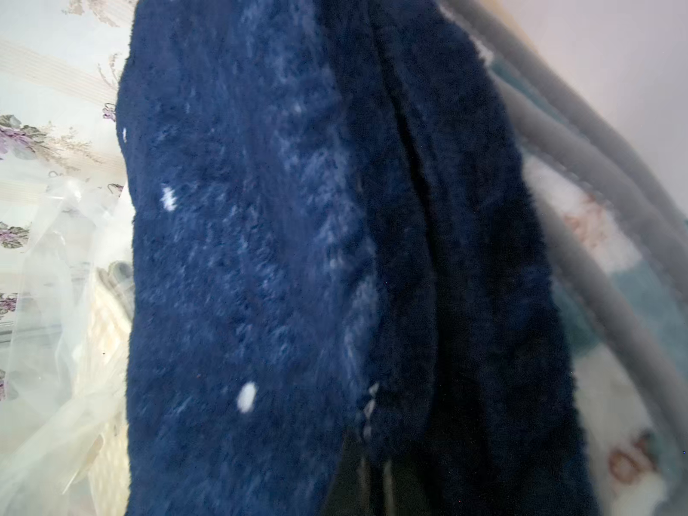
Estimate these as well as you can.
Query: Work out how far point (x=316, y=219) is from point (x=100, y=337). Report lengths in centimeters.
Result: 43.5 cm
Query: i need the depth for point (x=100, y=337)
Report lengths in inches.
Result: 15.3 in
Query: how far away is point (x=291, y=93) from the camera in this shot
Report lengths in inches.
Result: 3.3 in
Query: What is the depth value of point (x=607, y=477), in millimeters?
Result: 67 mm
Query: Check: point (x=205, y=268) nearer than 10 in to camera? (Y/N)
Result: Y
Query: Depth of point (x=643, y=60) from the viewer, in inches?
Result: 3.8 in
